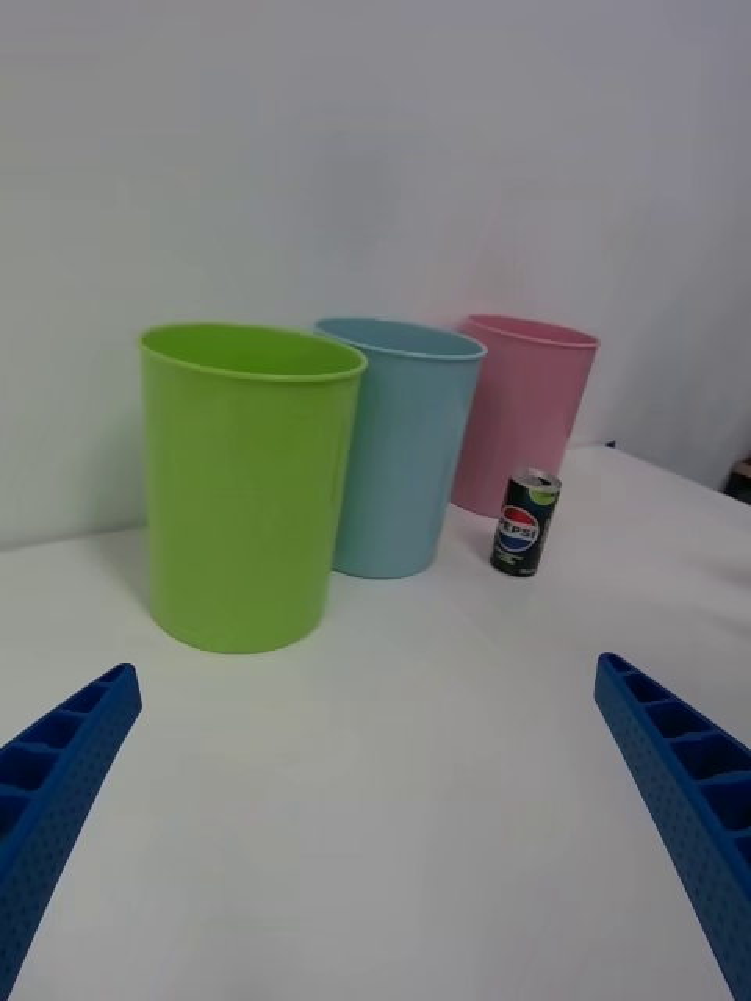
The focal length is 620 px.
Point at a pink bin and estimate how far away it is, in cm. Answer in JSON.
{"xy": [528, 394], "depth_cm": 65.8}
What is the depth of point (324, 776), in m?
0.37
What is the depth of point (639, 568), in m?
0.66
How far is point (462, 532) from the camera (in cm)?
68.8
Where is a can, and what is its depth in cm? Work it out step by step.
Location: (528, 509)
Endpoints: (508, 574), (539, 471)
Size in pixels = √((539 - 508)² + (574 - 471)²) = 108 px
Actual size ≈ 10.9 cm
Distance = focal length × actual size / size in pixels = 620 × 10.9 / 108 = 62.6 cm
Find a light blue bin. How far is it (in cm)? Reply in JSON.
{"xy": [415, 401], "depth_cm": 49.6}
